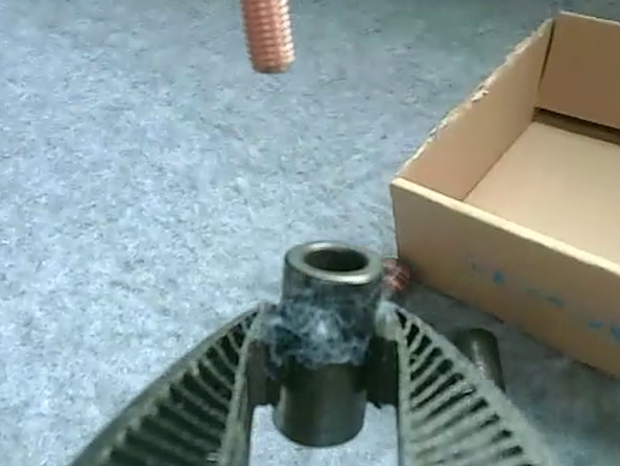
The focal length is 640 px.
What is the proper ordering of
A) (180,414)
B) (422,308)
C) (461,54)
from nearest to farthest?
(180,414)
(422,308)
(461,54)

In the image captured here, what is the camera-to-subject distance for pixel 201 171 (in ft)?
1.120

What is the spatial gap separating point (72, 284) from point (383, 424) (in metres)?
0.156

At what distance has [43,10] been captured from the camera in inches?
20.74

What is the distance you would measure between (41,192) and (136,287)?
0.100 m

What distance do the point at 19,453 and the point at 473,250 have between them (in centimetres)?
17.6

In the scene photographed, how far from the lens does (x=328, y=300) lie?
0.106 m

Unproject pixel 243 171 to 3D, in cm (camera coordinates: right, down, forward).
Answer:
(-3.5, -3.2, 33.6)

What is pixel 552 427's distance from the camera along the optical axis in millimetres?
212

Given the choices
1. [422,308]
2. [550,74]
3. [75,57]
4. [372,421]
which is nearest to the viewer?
[372,421]

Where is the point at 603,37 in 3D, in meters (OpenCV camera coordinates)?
(0.140, -0.094, 0.292)

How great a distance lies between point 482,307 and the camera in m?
0.245

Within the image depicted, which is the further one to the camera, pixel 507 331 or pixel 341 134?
pixel 341 134

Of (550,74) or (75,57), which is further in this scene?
(75,57)

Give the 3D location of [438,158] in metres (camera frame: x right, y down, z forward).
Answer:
(0.053, -0.031, 0.259)

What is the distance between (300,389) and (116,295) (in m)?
0.193

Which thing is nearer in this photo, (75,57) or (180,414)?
(180,414)

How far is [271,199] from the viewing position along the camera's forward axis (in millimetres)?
316

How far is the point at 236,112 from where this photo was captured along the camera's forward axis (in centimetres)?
37.8

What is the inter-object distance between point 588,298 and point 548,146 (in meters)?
0.130

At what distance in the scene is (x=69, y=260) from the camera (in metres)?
0.308

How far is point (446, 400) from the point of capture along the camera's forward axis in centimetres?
9.7

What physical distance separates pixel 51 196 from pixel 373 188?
169 mm
